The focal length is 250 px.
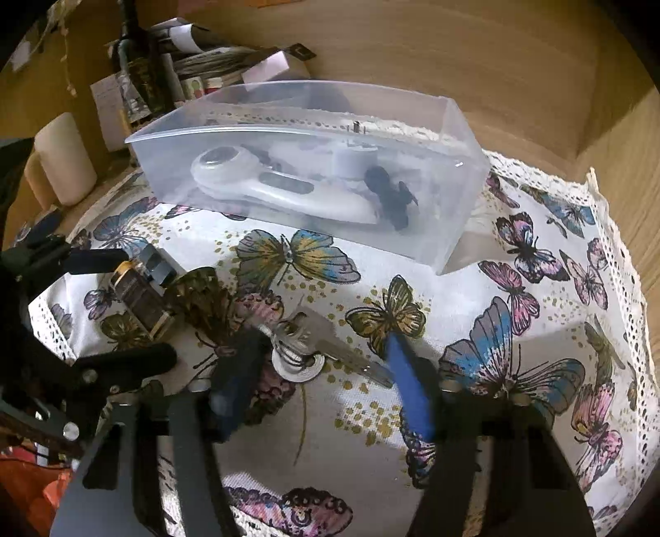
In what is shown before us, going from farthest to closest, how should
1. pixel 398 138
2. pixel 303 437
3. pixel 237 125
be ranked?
pixel 398 138 > pixel 237 125 > pixel 303 437

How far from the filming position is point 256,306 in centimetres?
13.4

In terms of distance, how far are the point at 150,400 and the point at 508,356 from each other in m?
0.168

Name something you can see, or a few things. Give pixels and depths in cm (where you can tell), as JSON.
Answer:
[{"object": "white handheld gadget", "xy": [281, 190], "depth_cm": 14.6}, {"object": "clear box", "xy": [454, 174]}]

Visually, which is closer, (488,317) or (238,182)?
(488,317)

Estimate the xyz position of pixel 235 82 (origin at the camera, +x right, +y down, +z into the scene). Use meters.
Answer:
(-0.123, -0.267, 0.265)

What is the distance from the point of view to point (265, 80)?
0.853ft

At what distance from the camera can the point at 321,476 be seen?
8.2 centimetres

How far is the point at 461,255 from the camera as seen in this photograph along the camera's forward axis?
0.498 feet

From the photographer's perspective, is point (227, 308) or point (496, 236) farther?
point (496, 236)

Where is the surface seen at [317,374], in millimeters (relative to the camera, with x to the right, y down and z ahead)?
(-3, 46, 111)

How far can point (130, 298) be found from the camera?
0.125m

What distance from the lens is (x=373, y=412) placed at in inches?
3.91

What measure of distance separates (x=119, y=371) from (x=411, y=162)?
160mm

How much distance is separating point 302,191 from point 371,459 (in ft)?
0.462

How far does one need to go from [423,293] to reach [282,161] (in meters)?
0.107

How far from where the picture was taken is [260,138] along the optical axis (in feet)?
0.391

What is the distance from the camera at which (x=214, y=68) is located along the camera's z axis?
0.755ft
